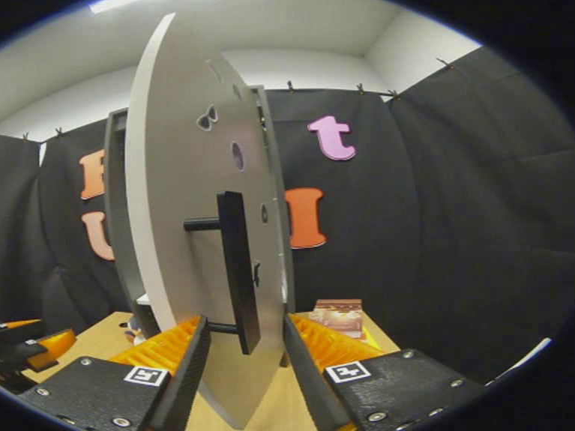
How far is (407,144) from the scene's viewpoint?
3.229ft

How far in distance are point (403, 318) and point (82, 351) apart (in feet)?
5.210

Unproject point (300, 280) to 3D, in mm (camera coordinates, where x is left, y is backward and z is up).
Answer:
(-67, -1016, -338)

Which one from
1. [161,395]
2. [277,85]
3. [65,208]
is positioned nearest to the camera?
[161,395]

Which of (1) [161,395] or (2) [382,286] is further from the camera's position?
(2) [382,286]

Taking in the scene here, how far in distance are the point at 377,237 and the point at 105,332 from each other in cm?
138.4

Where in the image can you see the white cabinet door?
(186, 214)

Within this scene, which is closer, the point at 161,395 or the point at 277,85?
the point at 161,395

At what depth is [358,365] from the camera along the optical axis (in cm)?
6.8

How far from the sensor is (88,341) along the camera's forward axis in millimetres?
514

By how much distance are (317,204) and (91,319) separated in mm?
1457

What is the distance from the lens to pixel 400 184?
999mm

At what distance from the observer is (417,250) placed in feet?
3.242

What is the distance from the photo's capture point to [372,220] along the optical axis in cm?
100.5

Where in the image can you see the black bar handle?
(236, 270)

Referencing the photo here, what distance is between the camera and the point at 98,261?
85.6 cm

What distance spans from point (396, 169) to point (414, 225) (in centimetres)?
31.7

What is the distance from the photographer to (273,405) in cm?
39.0

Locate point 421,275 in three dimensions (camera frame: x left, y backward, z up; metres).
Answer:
(-0.726, -0.966, -0.312)
